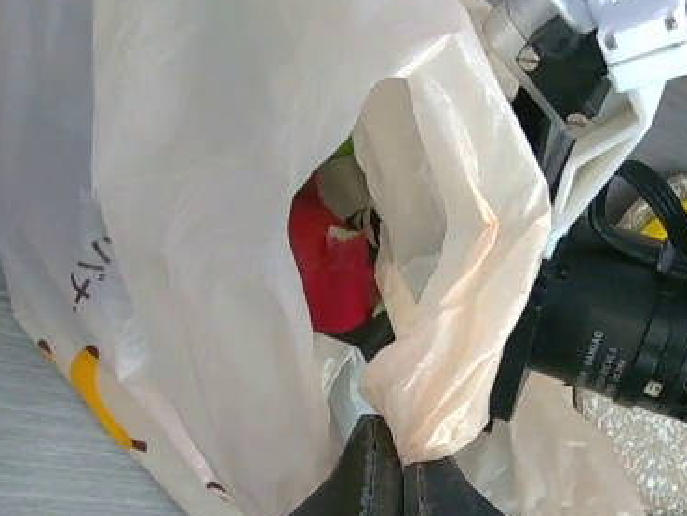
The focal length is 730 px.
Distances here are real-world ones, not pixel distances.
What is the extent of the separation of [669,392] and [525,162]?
0.116m

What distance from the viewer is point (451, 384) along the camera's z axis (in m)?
0.130

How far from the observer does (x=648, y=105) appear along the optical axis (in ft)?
0.586

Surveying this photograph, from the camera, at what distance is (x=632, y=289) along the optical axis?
22.1 cm

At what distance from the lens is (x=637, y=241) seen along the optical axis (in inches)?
9.05

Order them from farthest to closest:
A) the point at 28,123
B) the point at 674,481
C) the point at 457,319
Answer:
the point at 674,481, the point at 28,123, the point at 457,319

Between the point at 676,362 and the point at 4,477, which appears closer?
the point at 676,362

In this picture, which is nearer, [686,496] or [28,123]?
[28,123]

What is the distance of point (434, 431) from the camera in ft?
0.410

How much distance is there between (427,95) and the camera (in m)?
0.152

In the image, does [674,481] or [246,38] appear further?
[674,481]

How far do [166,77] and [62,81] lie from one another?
132 millimetres

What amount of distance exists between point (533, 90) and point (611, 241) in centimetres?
6.7

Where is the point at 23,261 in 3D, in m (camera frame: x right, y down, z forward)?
(-0.128, 0.002, 0.309)

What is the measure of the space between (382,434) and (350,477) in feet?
0.074

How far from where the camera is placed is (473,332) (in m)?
0.135

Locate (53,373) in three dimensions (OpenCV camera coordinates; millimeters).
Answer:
(-126, 51, 327)

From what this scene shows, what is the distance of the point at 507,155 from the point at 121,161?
10.4cm

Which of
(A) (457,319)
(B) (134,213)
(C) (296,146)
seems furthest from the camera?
(B) (134,213)

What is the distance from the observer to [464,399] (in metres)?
0.130

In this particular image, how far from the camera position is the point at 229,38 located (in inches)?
7.30

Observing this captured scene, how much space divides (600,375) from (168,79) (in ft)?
0.508

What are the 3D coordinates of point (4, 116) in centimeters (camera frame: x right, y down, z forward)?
(-13.5, -5.6, 31.3)
